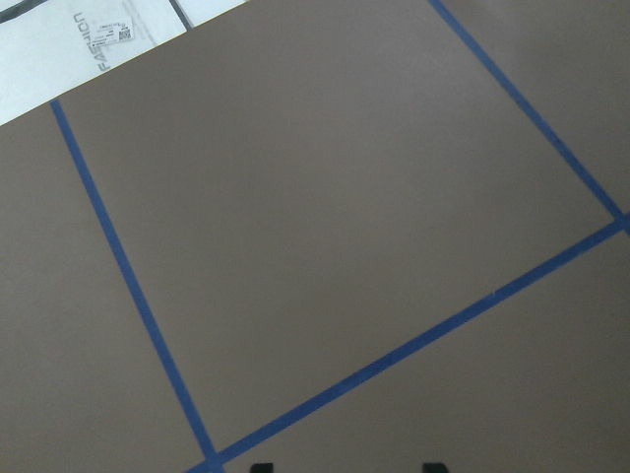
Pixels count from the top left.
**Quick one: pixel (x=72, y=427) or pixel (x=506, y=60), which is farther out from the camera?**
pixel (x=506, y=60)

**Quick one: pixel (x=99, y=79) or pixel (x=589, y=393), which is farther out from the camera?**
pixel (x=99, y=79)

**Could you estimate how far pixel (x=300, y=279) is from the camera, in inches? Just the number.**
15.8

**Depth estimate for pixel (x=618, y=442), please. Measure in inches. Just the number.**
13.4

